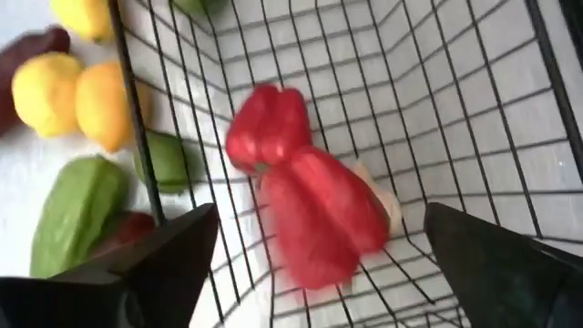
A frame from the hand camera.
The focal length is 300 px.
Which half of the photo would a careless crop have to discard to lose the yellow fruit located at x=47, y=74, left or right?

left

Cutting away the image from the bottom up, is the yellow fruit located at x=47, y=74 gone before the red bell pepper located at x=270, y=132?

no

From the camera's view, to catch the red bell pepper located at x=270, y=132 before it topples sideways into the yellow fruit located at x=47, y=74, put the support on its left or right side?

left

